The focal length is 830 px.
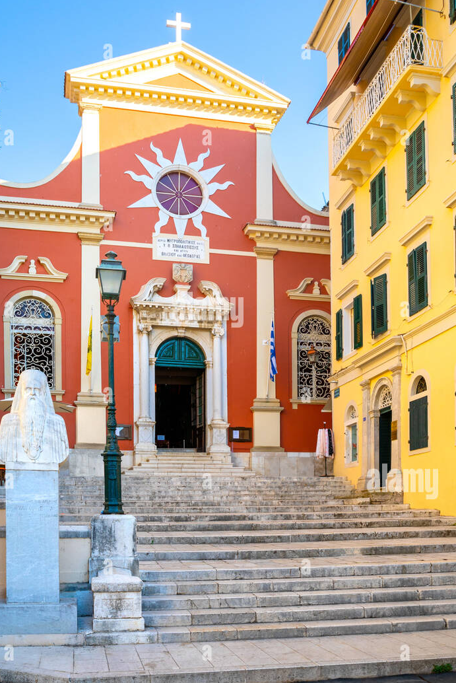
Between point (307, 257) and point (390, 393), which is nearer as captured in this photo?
point (390, 393)

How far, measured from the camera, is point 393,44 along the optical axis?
1777cm

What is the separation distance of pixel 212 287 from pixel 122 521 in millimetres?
14805

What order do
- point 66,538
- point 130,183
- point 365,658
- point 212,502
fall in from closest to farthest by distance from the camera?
point 365,658 < point 66,538 < point 212,502 < point 130,183

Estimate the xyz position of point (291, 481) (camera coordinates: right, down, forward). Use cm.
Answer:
(150, 331, 1970)

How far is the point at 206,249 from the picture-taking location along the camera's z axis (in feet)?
78.0

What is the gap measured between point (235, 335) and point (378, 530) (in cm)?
1122

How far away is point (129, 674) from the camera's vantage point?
22.7ft

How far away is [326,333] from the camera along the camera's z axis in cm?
2462

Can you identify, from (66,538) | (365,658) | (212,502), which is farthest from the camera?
(212,502)

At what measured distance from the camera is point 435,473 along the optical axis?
1534 cm

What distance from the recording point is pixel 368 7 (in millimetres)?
19391

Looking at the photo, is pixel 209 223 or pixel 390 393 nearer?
pixel 390 393

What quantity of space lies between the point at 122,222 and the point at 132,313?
8.63 ft

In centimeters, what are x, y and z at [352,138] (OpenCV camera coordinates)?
(284, -465, 1909)

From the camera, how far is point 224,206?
24.3 m

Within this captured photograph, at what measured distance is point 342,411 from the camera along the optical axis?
68.9 ft

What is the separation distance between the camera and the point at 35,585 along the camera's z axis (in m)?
8.22

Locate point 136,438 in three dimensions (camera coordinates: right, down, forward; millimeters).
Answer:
(-2426, 2572, 21871)

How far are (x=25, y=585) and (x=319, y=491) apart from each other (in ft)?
36.6

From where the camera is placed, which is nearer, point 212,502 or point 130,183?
point 212,502

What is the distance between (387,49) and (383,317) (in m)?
5.79

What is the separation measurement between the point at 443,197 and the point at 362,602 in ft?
27.8
